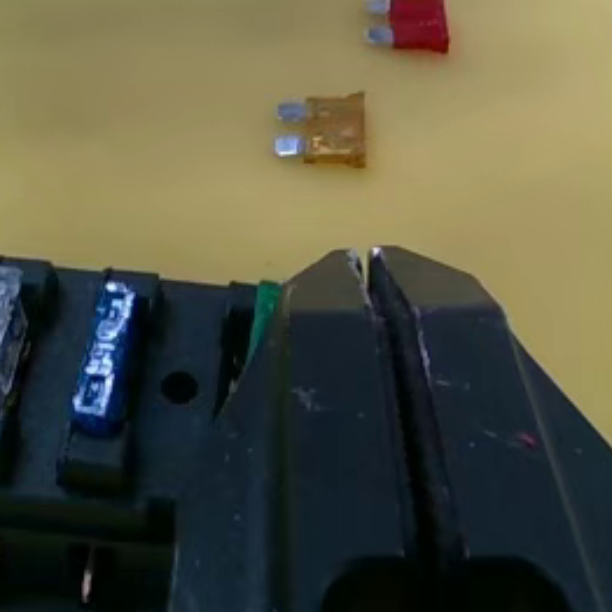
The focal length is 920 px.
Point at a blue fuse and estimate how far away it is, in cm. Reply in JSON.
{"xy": [99, 409], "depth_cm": 10.9}
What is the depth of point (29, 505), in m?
0.110
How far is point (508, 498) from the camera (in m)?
0.061
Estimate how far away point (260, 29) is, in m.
0.213
